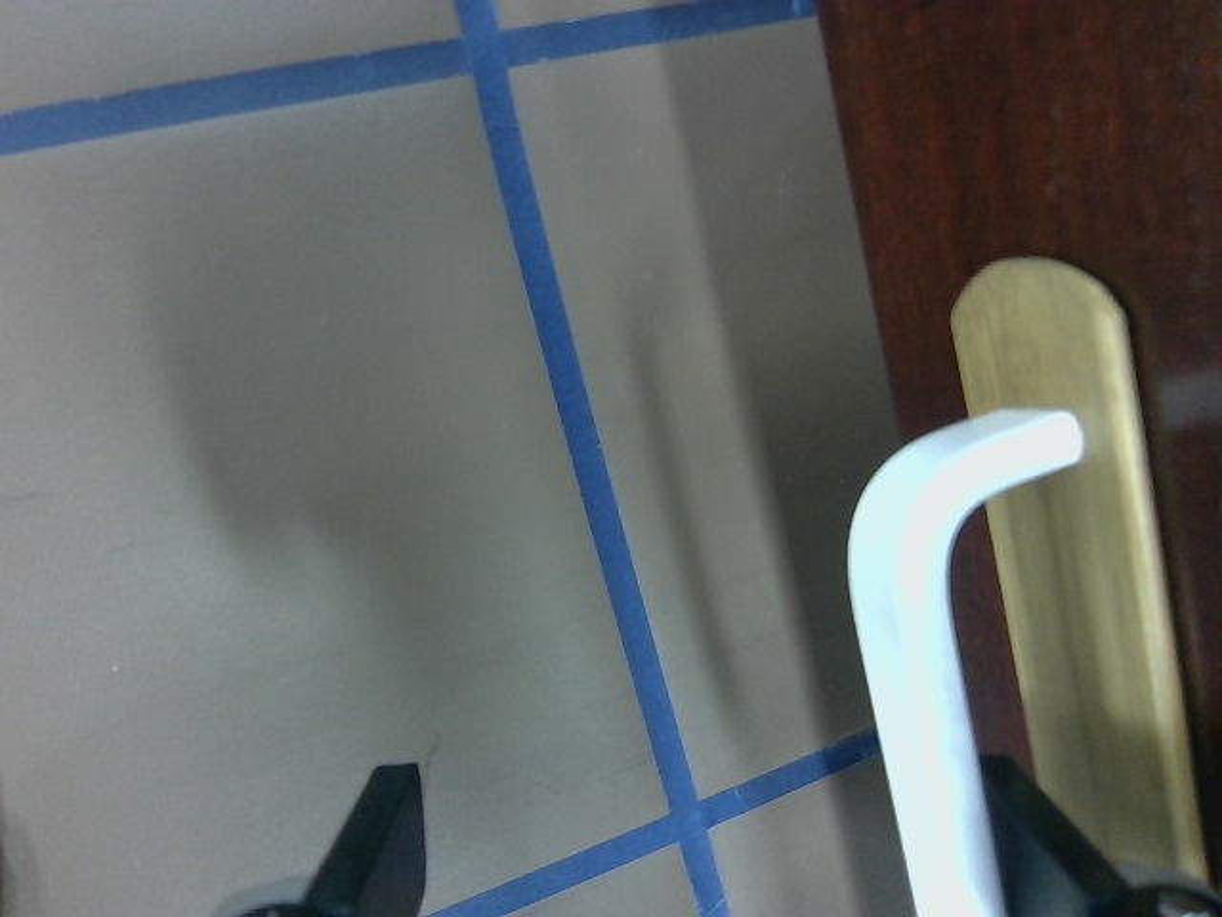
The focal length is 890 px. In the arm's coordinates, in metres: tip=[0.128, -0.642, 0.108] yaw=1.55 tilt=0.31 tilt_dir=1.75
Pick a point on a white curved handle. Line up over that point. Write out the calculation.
White curved handle: at (913, 505)
Going straight down, the gripper lands at: (547, 635)
Gap right in the picture ≈ 0.022 m
Gap up in the picture ≈ 0.052 m
Picture right, in the arm's axes = (cos(yaw), sin(yaw)) = (cos(1.55), sin(1.55)) = (0.021, 1.000)
Picture up, in the arm's axes = (-sin(yaw), cos(yaw)) = (-1.000, 0.021)
Move = gap right · picture right + gap up · picture up = 0.022 · (0.021, 1.000) + 0.052 · (-1.000, 0.021) = (-0.052, 0.023) m
New position = tip + move = (0.128, -0.642) + (-0.052, 0.023) = (0.076, -0.619) m
Distance to move = √((-0.052)² + 0.023²) = 0.057 m
Lined up before moving (within 0.02 m)? 0.057 ≥ 0.02, so no
